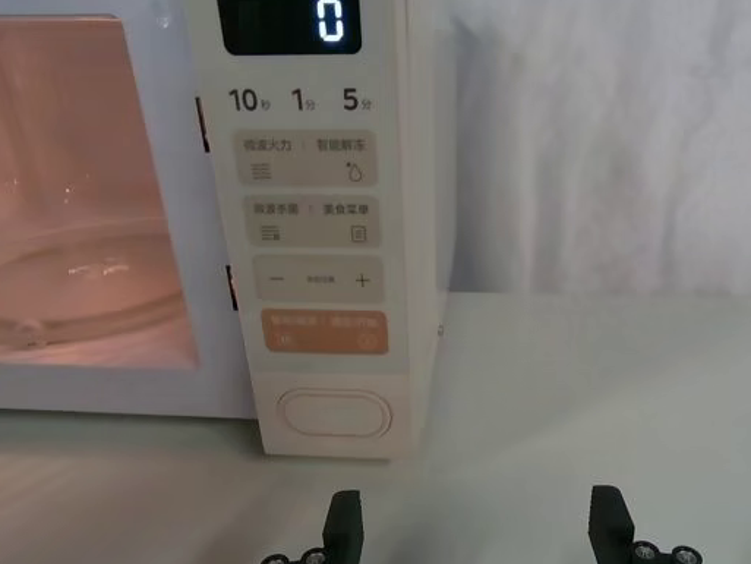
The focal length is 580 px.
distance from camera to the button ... 29.0 centimeters
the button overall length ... 5.7 centimeters
